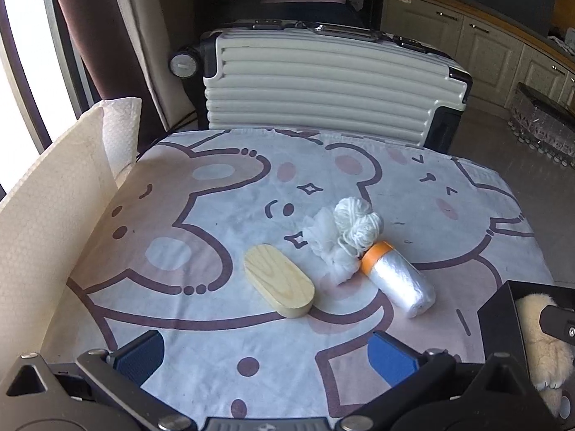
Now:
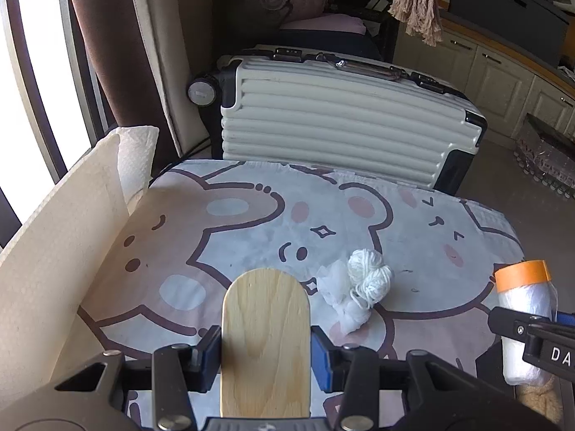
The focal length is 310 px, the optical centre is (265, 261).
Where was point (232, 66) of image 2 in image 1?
[212, 38]
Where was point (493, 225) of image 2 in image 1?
[487, 182]
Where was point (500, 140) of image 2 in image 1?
[494, 110]
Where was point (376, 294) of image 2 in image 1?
[365, 241]
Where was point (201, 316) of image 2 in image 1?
[187, 274]
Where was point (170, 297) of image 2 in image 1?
[156, 259]
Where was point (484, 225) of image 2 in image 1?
[478, 182]
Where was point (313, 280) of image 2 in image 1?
[300, 233]
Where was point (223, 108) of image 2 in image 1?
[206, 78]
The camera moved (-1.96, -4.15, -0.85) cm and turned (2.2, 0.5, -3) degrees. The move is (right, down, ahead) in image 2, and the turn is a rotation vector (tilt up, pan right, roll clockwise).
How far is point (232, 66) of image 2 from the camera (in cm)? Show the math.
Same point in image 1: (212, 38)
Lens distortion: too large to triangulate
Depth by eye ≈ 43.6 cm
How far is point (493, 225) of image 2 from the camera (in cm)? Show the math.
Same point in image 1: (487, 182)
Lens distortion: too large to triangulate
Depth by eye ≈ 48.8 cm
